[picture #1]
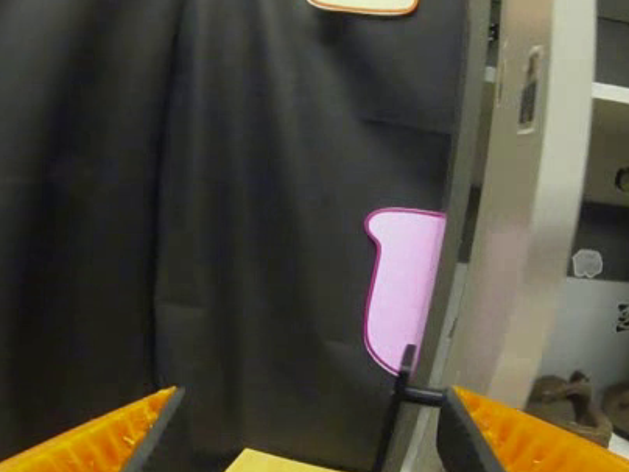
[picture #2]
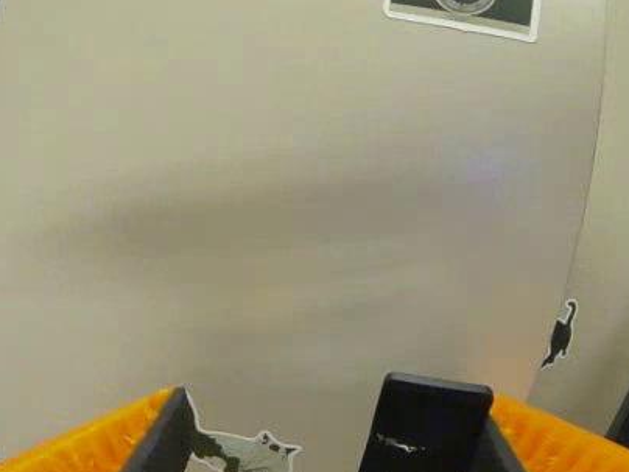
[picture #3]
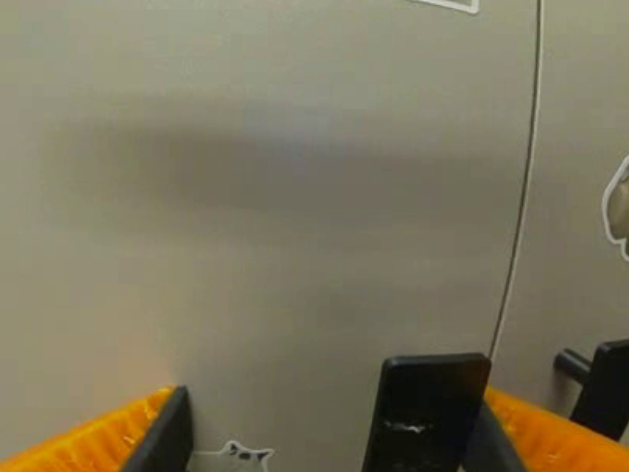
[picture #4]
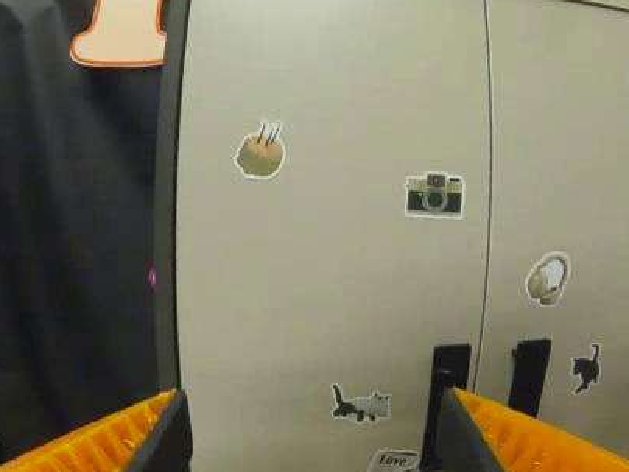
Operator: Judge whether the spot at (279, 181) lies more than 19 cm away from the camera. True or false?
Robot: true
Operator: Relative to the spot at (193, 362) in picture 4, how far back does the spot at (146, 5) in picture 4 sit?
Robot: around 27.4 cm
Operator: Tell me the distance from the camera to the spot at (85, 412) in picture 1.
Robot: around 59.1 cm
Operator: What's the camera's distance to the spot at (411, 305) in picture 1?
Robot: around 71.9 cm
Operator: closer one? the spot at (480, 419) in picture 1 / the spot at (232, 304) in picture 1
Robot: the spot at (480, 419) in picture 1
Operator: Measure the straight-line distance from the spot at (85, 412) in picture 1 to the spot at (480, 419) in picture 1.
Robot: around 62.4 cm
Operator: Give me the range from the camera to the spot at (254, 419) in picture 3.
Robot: around 16.2 cm
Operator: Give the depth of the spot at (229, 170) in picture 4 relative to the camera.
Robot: around 36.3 cm
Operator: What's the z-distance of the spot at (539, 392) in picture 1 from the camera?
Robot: around 56.8 cm
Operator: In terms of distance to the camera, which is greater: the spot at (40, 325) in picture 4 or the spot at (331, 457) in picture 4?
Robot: the spot at (40, 325) in picture 4
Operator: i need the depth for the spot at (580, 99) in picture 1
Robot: around 13.2 cm
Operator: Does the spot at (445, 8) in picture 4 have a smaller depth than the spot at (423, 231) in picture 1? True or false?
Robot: true
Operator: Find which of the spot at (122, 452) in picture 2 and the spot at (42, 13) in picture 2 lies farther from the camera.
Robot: the spot at (42, 13) in picture 2
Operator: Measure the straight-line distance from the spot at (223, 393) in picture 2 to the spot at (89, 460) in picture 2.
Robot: around 6.8 cm
